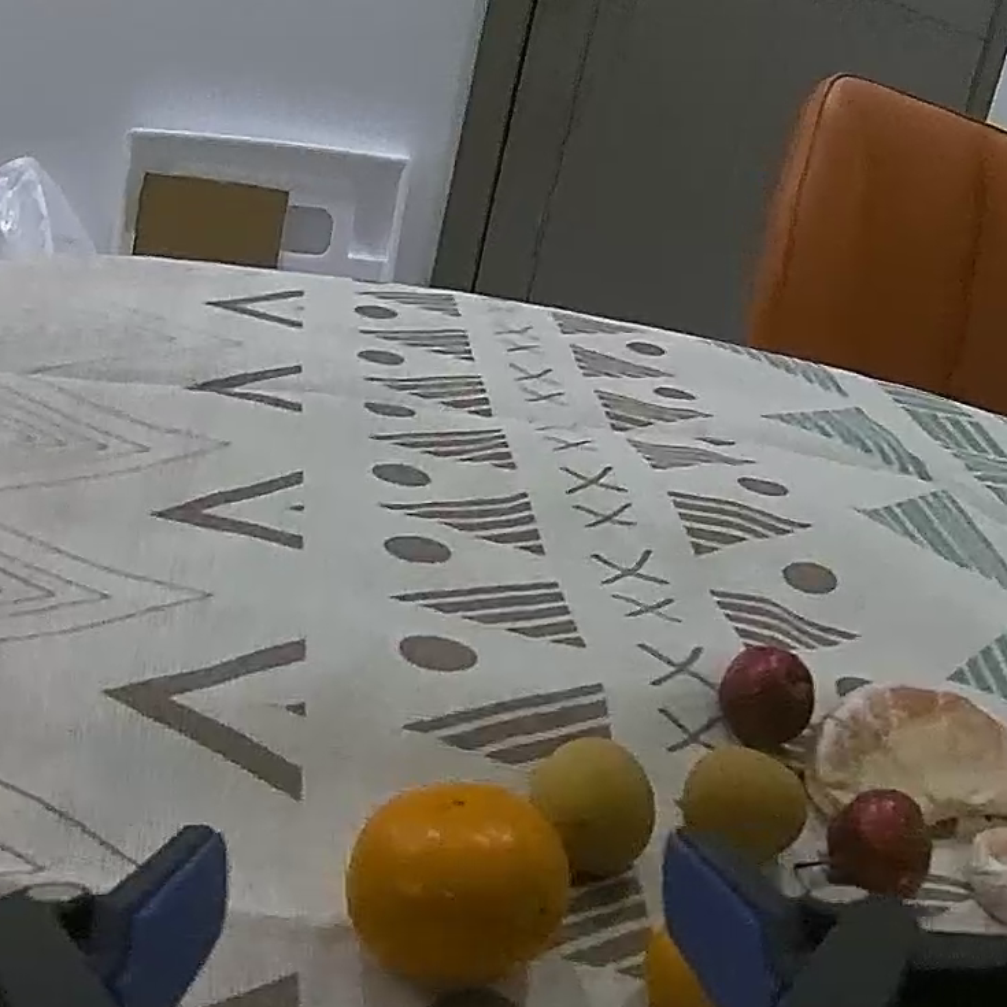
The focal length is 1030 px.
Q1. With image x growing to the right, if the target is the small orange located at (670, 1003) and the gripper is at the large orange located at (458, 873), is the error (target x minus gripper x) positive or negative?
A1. positive

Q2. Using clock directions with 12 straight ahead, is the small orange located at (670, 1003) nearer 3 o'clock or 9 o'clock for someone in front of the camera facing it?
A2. 9 o'clock

